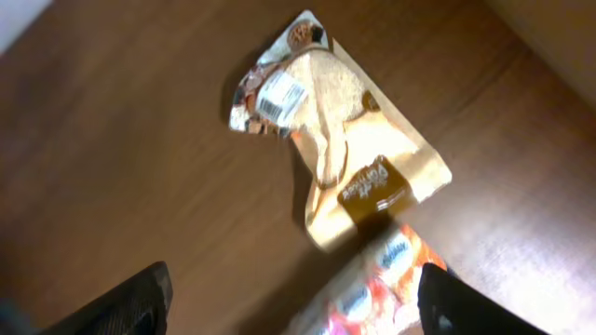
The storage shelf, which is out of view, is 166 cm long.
> distance camera the spot at pixel [502, 140]
31.8 centimetres
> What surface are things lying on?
They are lying on a smooth, dark brown surface.
> Depth estimate for the tan pouch at [345, 159], please.
30.2 centimetres
> Report the depth value at the spot at pixel [120, 113].
34.1 centimetres
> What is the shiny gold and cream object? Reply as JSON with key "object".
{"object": "crumpled wrapper or pouch"}
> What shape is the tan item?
It has an irregular, crumpled shape with a bend in the middle.
> Estimate the camera's range to the spot at pixel [221, 261].
33.5 centimetres
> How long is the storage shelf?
The storage shelf is 166 cm long.
